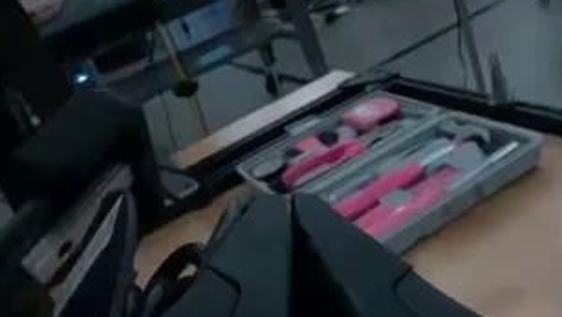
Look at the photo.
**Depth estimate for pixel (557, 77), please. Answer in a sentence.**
The range from the camera to pixel (557, 77) is 248.7 centimetres.

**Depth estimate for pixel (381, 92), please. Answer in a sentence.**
The range from the camera to pixel (381, 92) is 74.2 centimetres.

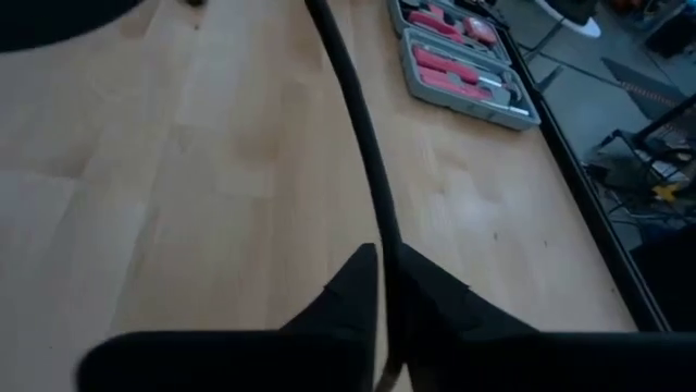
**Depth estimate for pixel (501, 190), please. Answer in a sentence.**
The range from the camera to pixel (501, 190) is 40.9 centimetres.

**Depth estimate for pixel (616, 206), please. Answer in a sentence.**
The range from the camera to pixel (616, 206) is 213.8 centimetres.

